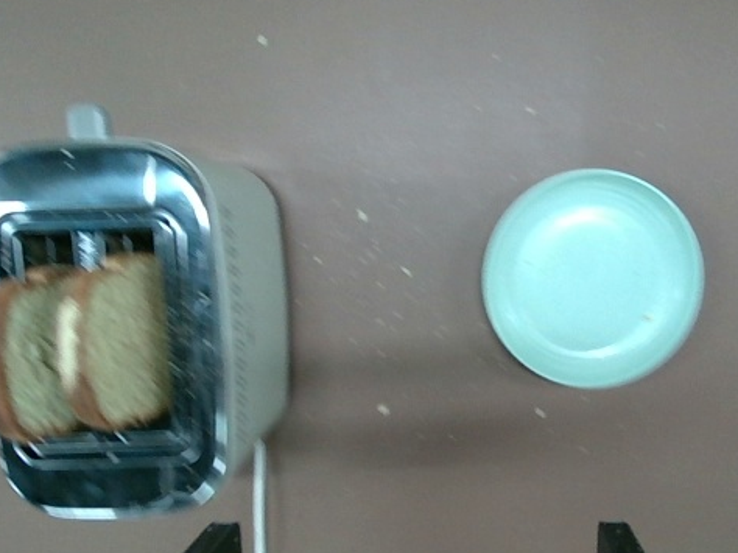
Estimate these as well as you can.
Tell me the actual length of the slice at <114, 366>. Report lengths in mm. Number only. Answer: 107
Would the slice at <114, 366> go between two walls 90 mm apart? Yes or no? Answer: yes
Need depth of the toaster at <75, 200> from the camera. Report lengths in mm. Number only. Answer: 374
